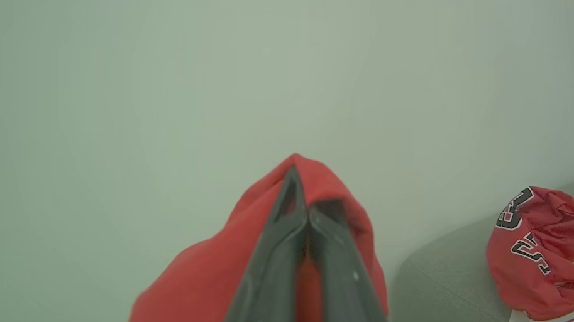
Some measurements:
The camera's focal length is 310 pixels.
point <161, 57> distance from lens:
20.7 in
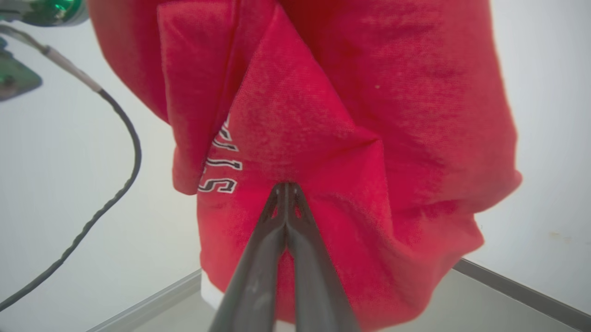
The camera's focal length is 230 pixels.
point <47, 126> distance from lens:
16.9 in
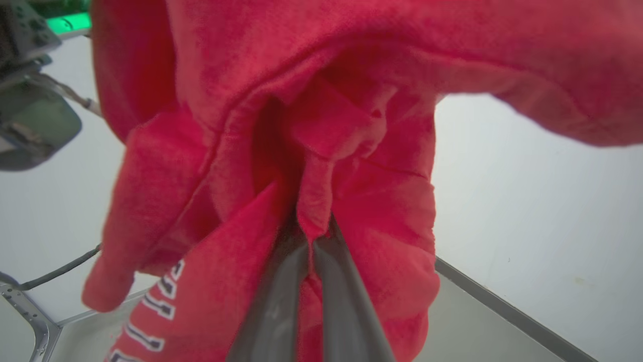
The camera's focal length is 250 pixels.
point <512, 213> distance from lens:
21.5 in
